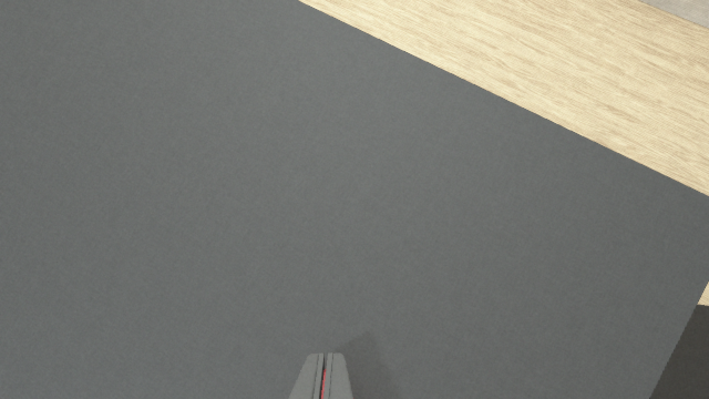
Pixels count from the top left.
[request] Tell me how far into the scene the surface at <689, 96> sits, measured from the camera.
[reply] 1320 mm.
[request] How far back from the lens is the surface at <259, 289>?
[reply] 436 mm.
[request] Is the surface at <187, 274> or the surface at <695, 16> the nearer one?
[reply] The surface at <187, 274>.
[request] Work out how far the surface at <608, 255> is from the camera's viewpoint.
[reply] 399 mm.
